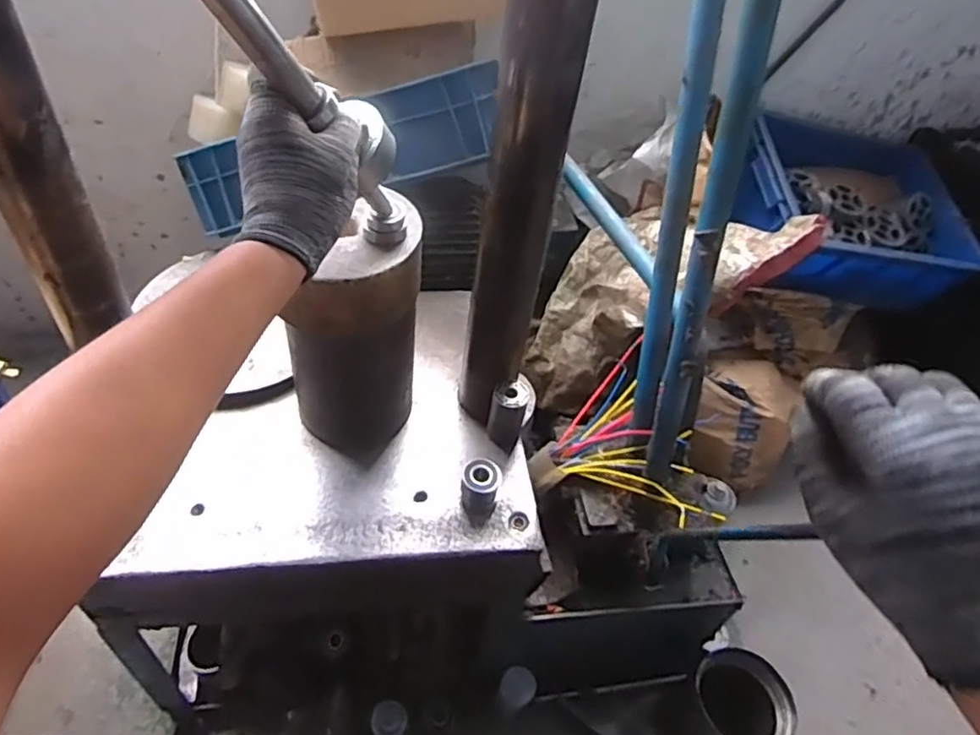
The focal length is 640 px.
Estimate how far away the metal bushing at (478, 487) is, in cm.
65.7
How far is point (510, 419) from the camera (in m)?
0.681
